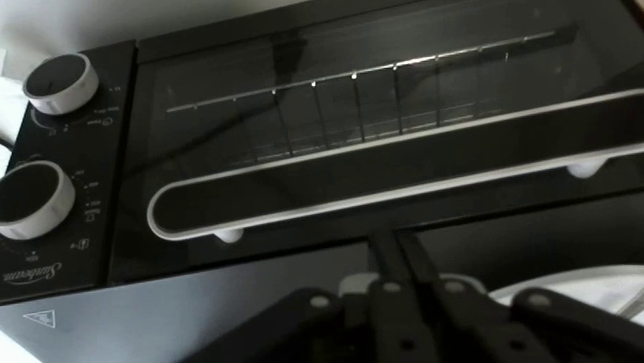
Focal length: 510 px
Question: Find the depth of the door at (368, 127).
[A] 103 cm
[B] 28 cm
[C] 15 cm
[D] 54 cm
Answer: [B]

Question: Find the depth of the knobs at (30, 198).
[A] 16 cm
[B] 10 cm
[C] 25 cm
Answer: [C]

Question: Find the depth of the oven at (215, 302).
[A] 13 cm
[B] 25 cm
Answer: [B]

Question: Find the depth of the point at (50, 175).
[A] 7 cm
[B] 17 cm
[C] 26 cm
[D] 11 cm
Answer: [C]

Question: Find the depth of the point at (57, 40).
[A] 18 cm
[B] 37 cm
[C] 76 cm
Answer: [B]

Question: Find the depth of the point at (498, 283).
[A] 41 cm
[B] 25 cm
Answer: [B]

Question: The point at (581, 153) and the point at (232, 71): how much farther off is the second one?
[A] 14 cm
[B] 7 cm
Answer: [A]

